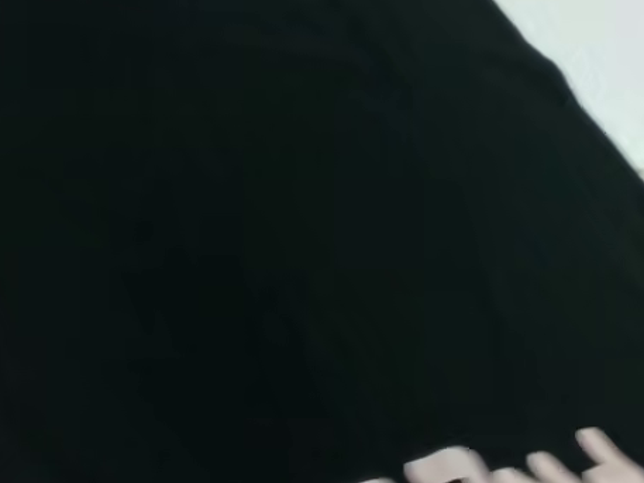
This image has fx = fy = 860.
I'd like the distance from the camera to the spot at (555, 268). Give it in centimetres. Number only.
41.7
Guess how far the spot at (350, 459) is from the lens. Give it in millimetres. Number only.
281
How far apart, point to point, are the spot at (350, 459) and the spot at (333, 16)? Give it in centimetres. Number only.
27.9
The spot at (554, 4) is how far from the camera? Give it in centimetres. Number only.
66.6
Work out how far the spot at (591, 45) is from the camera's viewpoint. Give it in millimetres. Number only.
643
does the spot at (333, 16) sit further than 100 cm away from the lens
Nope.
